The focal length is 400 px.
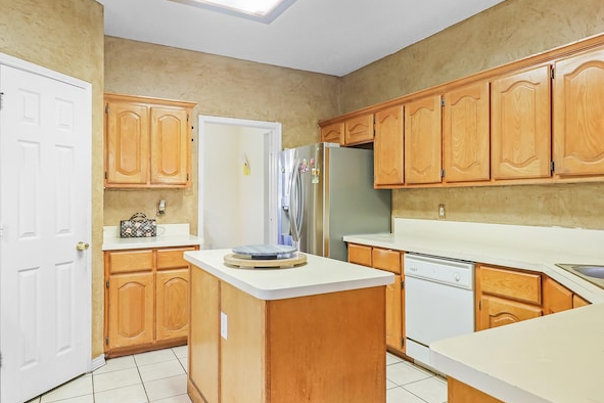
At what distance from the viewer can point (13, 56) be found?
2.46 metres

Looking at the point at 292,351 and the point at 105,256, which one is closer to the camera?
the point at 292,351

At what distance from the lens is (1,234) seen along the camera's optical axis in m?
2.42

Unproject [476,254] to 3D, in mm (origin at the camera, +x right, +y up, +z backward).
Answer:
(1119, -337, -2560)

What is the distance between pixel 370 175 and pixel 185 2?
7.58 ft

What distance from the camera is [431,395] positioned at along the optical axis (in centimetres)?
263

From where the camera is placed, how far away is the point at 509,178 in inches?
106

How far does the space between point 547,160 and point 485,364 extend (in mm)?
2147

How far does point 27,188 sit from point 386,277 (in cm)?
229

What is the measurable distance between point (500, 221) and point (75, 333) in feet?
10.6

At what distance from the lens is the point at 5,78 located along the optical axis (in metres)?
2.41

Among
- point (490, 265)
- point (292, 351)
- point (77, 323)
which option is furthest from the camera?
point (77, 323)

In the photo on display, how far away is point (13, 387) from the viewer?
2478 millimetres

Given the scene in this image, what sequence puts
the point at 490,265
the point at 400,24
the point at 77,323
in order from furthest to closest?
the point at 400,24, the point at 77,323, the point at 490,265

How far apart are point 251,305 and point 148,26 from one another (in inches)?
117

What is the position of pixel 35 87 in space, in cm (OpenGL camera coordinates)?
(-170, 73, -259)

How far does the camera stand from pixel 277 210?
15.4 feet

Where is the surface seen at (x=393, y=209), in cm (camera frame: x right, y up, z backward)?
(94, -8, -409)

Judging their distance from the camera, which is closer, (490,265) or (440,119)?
(490,265)

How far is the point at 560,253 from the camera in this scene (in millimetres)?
2570

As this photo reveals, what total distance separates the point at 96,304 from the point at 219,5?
234cm

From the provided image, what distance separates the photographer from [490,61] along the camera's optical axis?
10.5 ft

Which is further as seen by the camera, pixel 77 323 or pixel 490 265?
pixel 77 323
